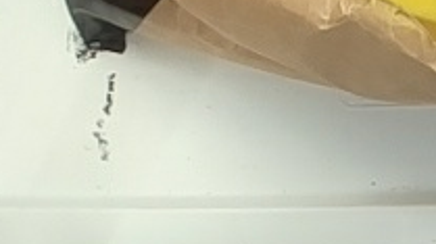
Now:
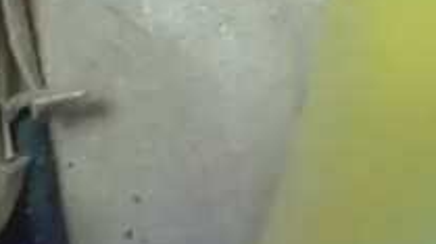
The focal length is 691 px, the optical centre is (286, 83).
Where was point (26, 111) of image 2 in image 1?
out of view
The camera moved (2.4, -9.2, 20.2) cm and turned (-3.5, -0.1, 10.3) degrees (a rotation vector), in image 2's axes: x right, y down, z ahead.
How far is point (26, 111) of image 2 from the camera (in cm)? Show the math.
In image 1: out of view, so can't triangulate
Depth by eye ≈ 7.8 cm
